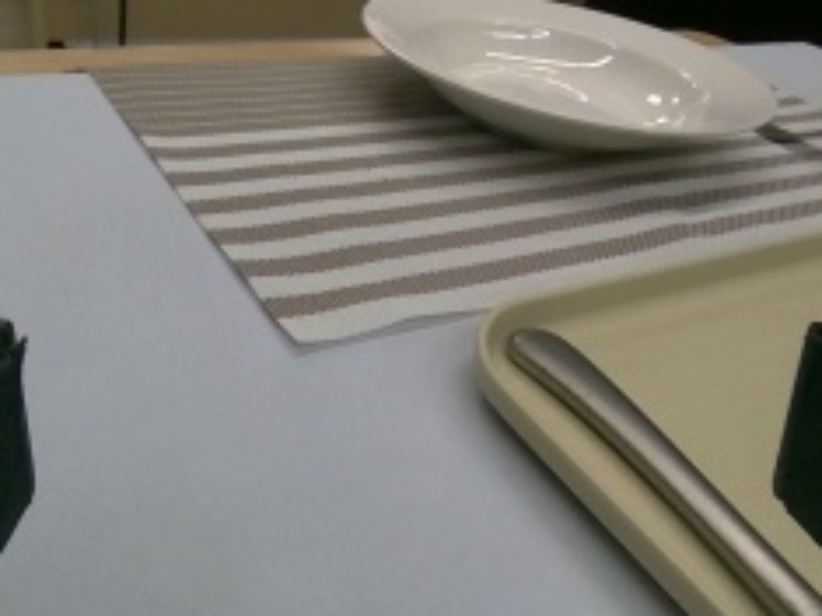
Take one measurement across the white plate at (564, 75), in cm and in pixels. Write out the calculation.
True span ≈ 18.6 cm
Edge pixels: (377, 39), (768, 118)
Span in the image = sqrt((768 - 377)^2 + (118 - 39)^2) = 399 px
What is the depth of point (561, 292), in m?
0.243
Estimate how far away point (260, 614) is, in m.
0.155
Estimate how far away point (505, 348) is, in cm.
22.7
